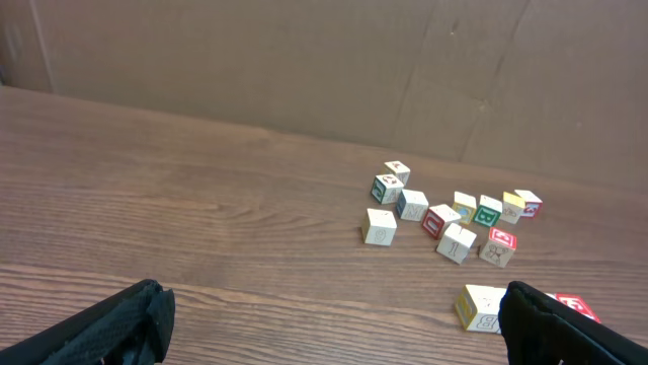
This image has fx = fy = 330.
### If the end effector travels 0.45m straight along where it's pointed, does it stop short of the red-faced cube at (441, 216)? (yes/no)
No

### What's the camera depth reading for the animal cube at (379, 224), in metres? Tell me briefly.
The depth is 0.362m.

### Identify whether the animal cube at (379, 224) is left or right of the gripper in the image. Tell me briefly.
Right, I think.

### Is the red-faced cube at (441, 216) to the gripper's left or to its right? Tell me briefly.
Right, judging by the image.

